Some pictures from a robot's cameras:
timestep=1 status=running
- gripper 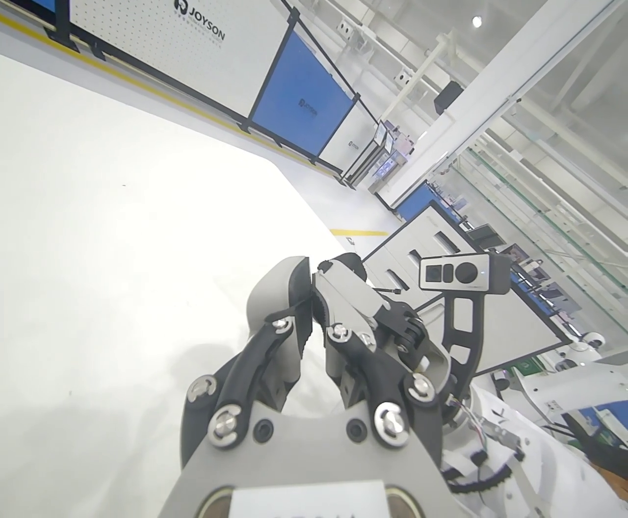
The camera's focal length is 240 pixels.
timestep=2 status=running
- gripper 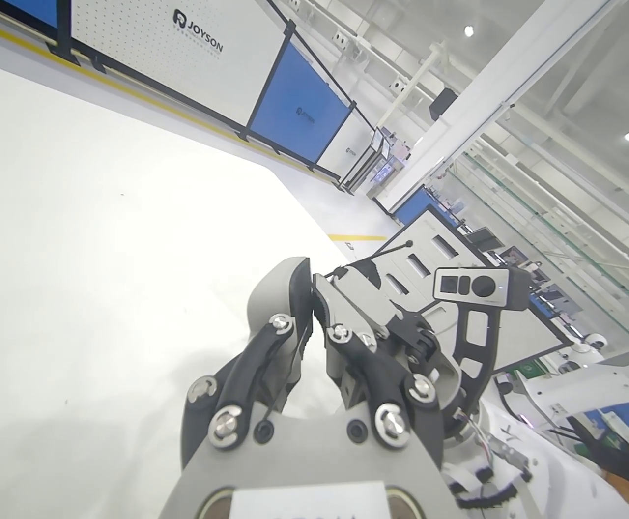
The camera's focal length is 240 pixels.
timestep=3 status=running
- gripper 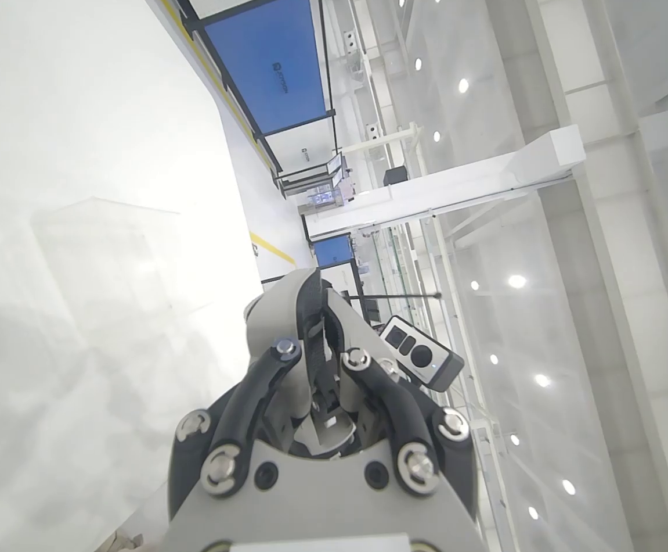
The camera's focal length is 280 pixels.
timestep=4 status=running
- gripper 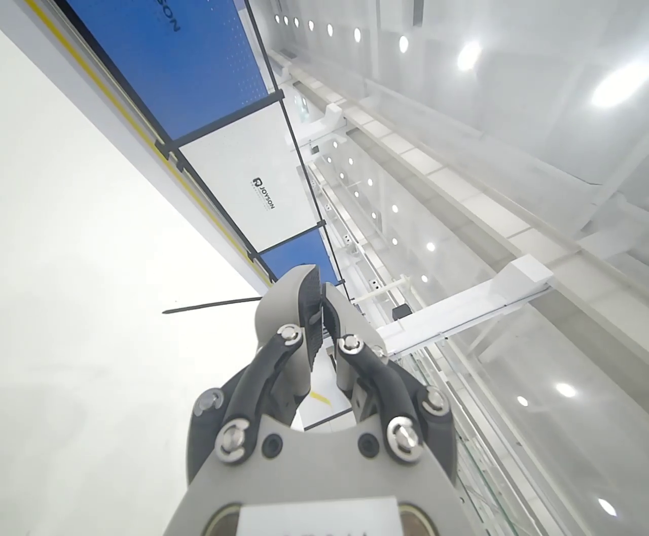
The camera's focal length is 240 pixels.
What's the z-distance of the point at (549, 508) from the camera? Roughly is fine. 334 centimetres
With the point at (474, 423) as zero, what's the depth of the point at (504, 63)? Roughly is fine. -139 centimetres
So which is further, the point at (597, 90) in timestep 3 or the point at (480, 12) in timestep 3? The point at (480, 12) in timestep 3
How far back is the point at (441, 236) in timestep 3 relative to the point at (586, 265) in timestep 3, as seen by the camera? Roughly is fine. 188 centimetres
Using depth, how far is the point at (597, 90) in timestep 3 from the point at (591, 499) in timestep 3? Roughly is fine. 471 centimetres
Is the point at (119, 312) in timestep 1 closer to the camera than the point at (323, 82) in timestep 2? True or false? True
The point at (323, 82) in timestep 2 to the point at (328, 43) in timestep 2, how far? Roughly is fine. 294 centimetres
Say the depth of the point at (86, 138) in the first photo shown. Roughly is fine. 27 centimetres
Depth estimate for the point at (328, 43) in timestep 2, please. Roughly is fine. 404 centimetres
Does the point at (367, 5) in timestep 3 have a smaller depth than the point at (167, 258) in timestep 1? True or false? False
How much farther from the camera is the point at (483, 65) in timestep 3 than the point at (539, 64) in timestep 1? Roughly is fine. 138 centimetres
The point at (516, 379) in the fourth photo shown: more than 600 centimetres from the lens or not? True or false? False
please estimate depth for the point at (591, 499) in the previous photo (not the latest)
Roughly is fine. 313 centimetres
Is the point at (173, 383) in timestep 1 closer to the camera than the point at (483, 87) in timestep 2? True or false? True
